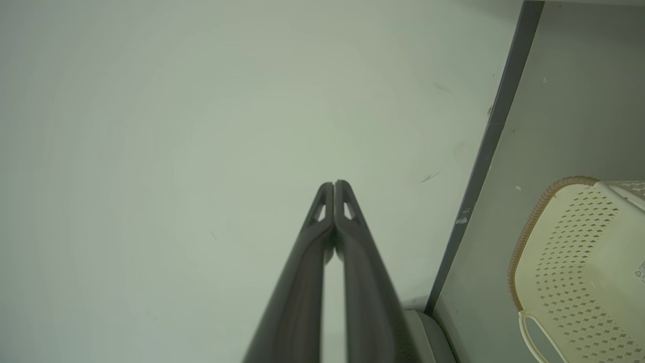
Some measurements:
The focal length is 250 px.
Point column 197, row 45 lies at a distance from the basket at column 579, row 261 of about 0.765 metres.
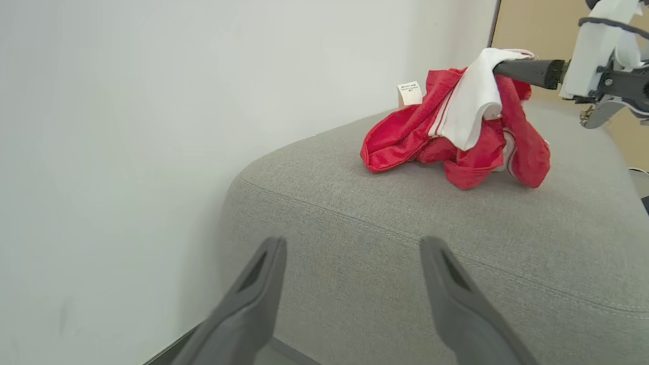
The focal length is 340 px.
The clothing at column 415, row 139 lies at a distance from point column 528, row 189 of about 0.141 metres.
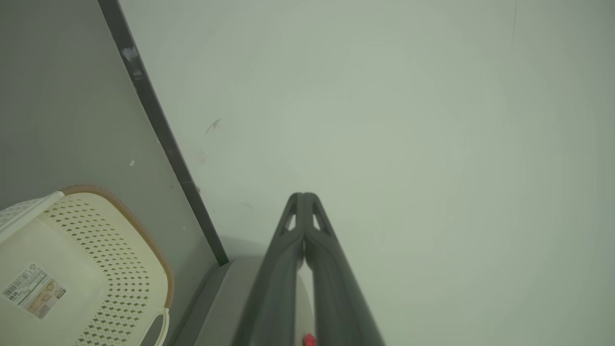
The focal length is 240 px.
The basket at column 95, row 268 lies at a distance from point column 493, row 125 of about 0.853 metres.
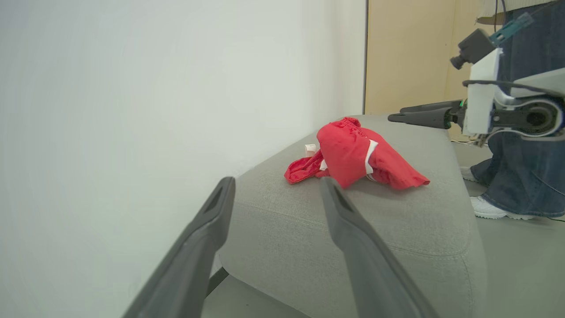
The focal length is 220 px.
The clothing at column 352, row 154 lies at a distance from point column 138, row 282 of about 0.512 metres.
